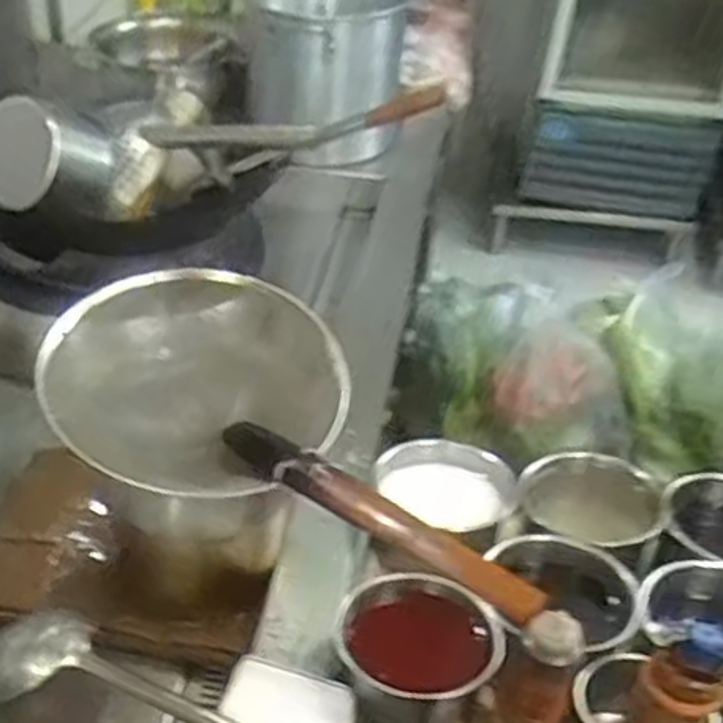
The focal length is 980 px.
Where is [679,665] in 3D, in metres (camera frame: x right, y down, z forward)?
(0.269, 0.258, 0.839)

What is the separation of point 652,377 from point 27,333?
1.567m

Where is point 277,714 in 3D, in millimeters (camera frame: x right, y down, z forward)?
(-76, 327, 875)

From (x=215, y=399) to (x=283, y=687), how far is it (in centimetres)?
31.1

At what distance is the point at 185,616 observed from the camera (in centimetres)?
109.2

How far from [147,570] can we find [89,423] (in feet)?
0.811

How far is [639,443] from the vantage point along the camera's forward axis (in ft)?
7.836

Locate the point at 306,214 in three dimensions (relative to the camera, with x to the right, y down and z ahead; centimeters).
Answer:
(-10.9, -26.7, 191.6)

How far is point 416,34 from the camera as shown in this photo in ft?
7.118

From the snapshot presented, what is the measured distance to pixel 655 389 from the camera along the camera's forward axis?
8.004 feet

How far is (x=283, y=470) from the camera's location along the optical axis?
897 millimetres

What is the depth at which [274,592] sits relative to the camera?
40.15 inches

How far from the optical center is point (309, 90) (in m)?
1.996

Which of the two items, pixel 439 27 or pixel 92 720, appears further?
pixel 439 27

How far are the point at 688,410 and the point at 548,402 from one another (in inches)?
15.99

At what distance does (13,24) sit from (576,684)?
185.1cm

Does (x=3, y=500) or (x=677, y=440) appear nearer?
(x=3, y=500)

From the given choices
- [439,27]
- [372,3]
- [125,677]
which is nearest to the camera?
[125,677]

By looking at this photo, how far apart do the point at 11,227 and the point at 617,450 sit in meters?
1.522

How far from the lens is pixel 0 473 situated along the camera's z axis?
114.5 cm

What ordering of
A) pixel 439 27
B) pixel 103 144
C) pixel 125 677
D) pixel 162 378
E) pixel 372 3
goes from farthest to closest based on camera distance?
pixel 439 27
pixel 372 3
pixel 103 144
pixel 162 378
pixel 125 677

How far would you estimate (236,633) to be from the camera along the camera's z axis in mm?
1054

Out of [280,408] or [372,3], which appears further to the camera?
[372,3]
